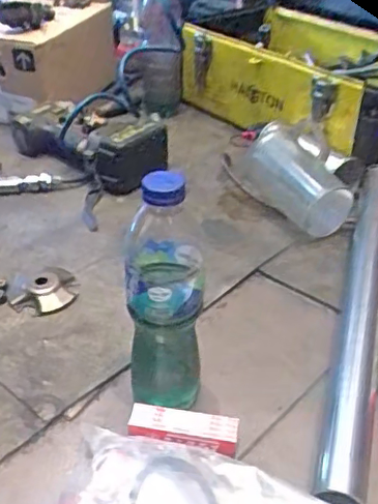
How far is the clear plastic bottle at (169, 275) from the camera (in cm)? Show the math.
Edges: (164, 169), (164, 406)
Real size ≈ 19.6 cm
Apparent size = 406 − 169 = 237 px
Focal length ≈ 590 px
Depth = focal length × real size ÷ apparent size = 590 × 19.6 ÷ 237 = 48.8 cm
